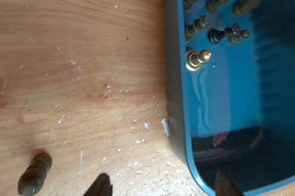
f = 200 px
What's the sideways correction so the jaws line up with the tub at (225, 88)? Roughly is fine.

9cm right to line up with the tub at (225, 88).

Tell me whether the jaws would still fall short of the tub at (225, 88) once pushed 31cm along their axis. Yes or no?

No.

